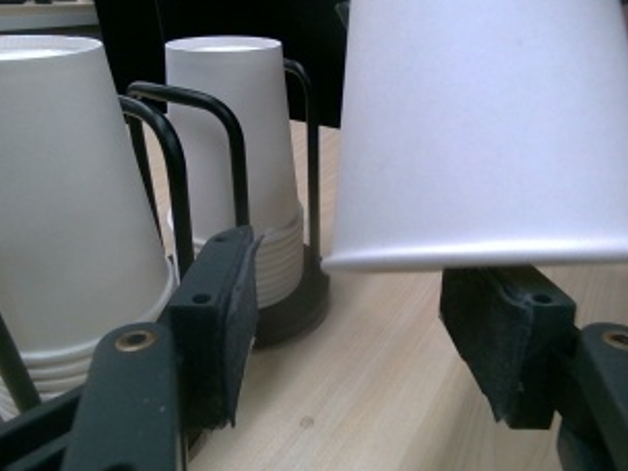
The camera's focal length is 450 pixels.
the point at (x=486, y=430) depth estimate: 7.8 in
the point at (x=246, y=455) depth estimate: 7.2 in
the point at (x=133, y=222) depth estimate: 6.0 in
the point at (x=193, y=213) depth estimate: 8.8 in
the point at (x=122, y=168) depth estimate: 5.8 in
the point at (x=44, y=93) depth estimate: 4.6 in
the point at (x=145, y=54) z distance from camera: 39.0 in
the point at (x=246, y=455) distance from the point at (x=133, y=222): 4.2 in
